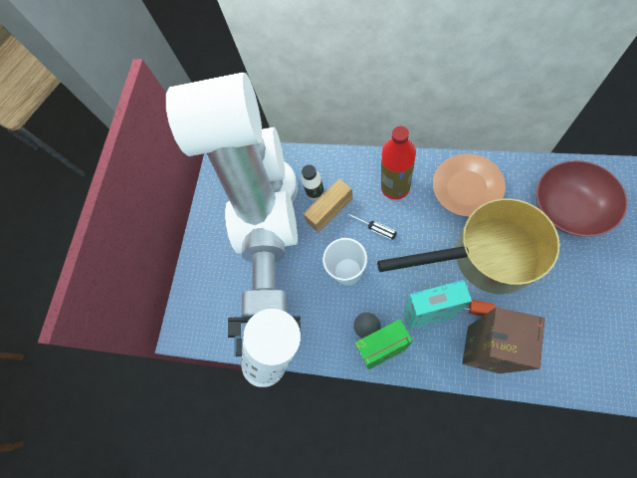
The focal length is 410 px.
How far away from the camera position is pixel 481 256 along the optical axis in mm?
860

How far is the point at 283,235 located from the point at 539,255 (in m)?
0.52

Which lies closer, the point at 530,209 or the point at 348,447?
the point at 530,209

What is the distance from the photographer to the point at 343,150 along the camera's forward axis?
993 mm

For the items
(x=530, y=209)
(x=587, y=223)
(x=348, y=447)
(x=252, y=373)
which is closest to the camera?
(x=252, y=373)

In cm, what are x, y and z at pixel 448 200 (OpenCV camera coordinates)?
(28.3, -8.4, 90.4)

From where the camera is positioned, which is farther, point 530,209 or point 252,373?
point 530,209

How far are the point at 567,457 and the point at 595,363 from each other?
3.342 feet

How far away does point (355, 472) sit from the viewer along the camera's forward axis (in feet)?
5.21

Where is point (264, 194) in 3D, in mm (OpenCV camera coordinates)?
(-95, -77, 725)

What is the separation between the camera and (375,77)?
4.165ft

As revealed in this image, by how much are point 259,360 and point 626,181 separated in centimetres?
85.2

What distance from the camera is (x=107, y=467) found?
171.6 centimetres

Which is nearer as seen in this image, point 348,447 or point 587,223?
point 587,223

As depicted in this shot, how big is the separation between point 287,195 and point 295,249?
17.2 centimetres

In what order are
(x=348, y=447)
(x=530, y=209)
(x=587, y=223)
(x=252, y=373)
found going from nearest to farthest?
(x=252, y=373) < (x=530, y=209) < (x=587, y=223) < (x=348, y=447)

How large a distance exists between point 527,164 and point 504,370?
0.46m

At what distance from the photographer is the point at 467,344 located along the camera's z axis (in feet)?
2.58

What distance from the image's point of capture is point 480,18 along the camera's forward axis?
3.373ft

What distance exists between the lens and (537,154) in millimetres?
924

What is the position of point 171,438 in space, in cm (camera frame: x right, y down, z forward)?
(-61.1, 82.9, 172.1)

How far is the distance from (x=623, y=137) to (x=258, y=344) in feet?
6.88

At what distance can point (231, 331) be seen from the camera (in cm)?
69.2
